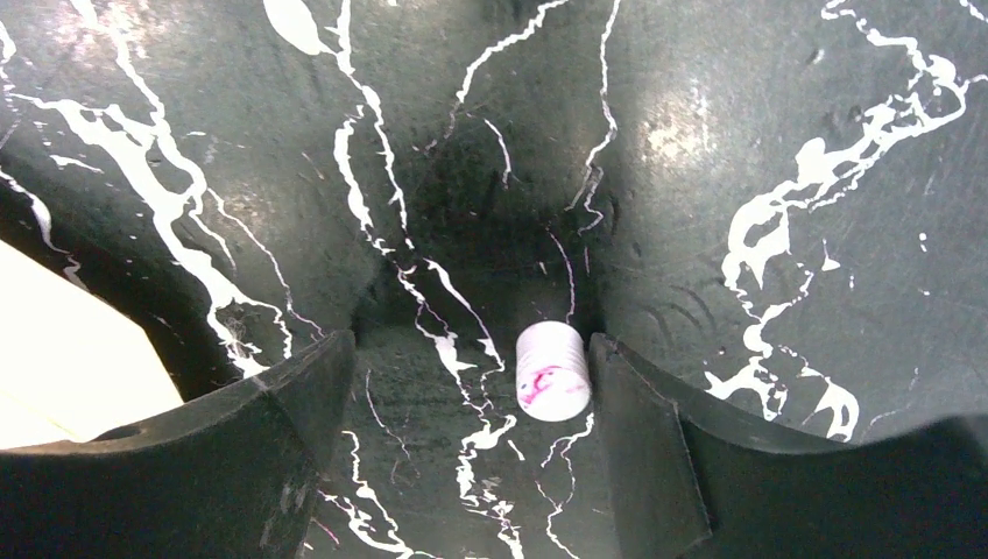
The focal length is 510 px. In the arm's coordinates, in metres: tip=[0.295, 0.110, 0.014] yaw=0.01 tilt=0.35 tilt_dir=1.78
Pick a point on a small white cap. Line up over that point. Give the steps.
Small white cap: at (554, 377)
Going straight down, the gripper lands at: (469, 337)
Error right in the picture ≈ 0.025 m
Error up in the picture ≈ 0.002 m
Picture right, in the arm's axes = (cos(yaw), sin(yaw)) = (cos(0.01), sin(0.01)) = (1.000, 0.010)
Picture up, in the arm's axes = (-sin(yaw), cos(yaw)) = (-0.010, 1.000)
Move = error right × picture right + error up × picture up = 0.025 × (1.000, 0.010) + 0.002 × (-0.010, 1.000) = (0.025, 0.002) m
Goal = tip + move = (0.295, 0.110) + (0.025, 0.002) = (0.320, 0.112) m
Distance to move = √(0.025² + 0.002²) = 0.025 m
Lined up already (within 0.02 m)? 0.025 ≥ 0.02, so no
